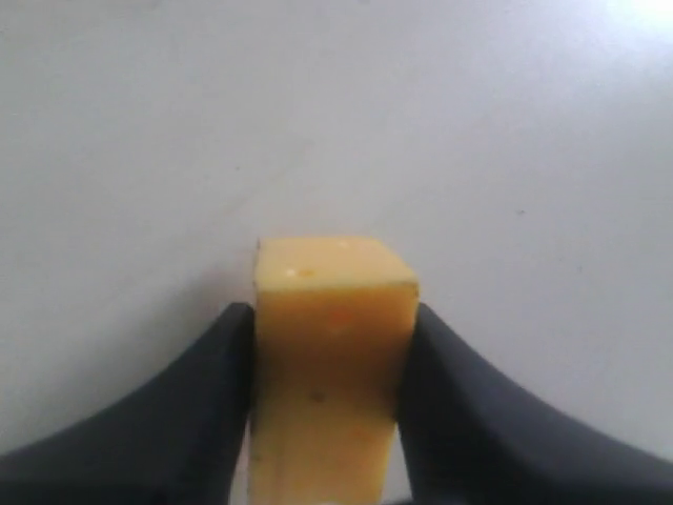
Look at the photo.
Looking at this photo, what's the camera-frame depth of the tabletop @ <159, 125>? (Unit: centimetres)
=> 14.6 cm
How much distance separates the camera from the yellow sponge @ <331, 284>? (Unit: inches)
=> 4.1 in
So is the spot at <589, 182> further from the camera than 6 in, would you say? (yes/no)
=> yes
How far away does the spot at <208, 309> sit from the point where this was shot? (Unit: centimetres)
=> 14.5 cm
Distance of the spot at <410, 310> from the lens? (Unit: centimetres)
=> 10.7 cm
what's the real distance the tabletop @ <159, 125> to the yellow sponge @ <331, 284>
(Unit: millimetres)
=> 76 mm
